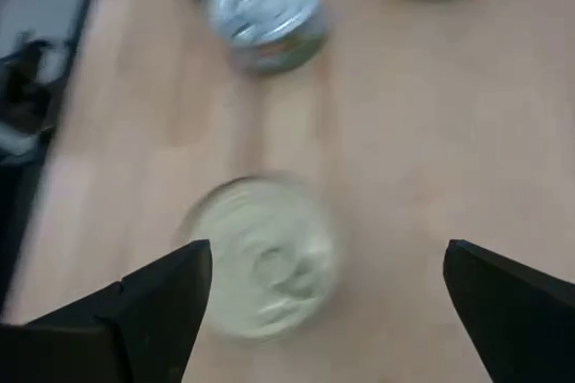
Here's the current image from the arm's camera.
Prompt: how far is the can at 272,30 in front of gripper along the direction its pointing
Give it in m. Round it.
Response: 0.16 metres in the pointing direction.

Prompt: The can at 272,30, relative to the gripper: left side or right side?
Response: From what I can see, left.

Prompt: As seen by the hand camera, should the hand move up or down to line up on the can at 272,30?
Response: Up, in its own frame.

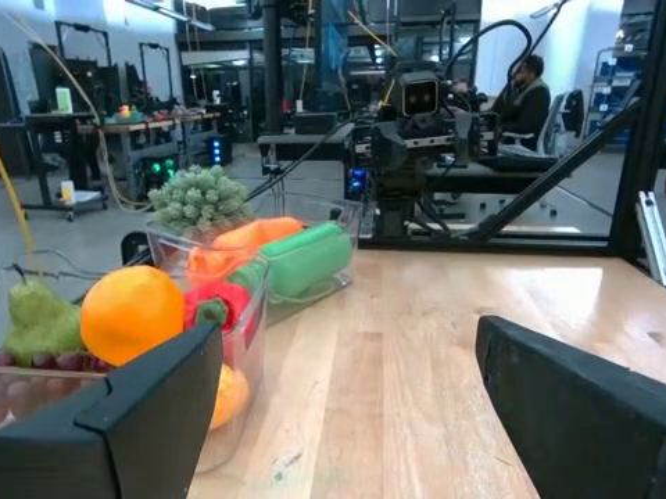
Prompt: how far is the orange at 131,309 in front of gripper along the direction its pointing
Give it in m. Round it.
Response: 0.18 metres in the pointing direction.

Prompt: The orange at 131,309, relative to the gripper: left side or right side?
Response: From what I can see, left.

